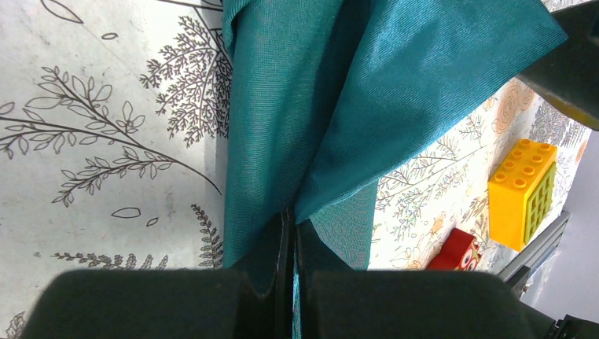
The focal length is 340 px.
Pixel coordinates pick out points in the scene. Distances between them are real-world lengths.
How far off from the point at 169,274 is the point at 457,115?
114 millimetres

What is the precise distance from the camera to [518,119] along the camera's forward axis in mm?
311

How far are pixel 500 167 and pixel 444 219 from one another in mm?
91

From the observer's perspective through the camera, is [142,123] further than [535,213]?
No

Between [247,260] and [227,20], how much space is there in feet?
0.239

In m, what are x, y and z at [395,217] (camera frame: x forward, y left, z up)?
(0.222, -0.063, -0.032)

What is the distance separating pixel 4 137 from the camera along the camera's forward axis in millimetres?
84

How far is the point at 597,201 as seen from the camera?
60.8 cm

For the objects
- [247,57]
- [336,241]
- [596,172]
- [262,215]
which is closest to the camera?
[247,57]

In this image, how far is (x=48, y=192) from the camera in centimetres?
9.4

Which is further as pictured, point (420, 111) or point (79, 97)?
point (420, 111)

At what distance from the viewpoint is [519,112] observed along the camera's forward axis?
12.07 inches

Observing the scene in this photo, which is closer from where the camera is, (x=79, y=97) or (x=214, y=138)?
(x=79, y=97)

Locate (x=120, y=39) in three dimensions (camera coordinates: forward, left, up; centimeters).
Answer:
(9.4, 5.0, 3.6)

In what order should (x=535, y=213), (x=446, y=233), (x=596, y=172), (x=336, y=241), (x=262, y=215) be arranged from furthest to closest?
(x=596, y=172) > (x=535, y=213) > (x=446, y=233) > (x=336, y=241) > (x=262, y=215)

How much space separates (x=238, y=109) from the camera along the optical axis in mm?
115

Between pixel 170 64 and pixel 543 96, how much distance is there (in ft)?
0.555

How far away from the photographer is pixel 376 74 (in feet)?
0.411

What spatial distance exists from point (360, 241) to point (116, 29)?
141 millimetres

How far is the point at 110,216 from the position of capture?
10.6 cm

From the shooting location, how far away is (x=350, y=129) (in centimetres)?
13.2

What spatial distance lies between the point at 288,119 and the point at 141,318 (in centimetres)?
10.4

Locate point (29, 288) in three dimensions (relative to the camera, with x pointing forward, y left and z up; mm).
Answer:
(98, 80, -35)
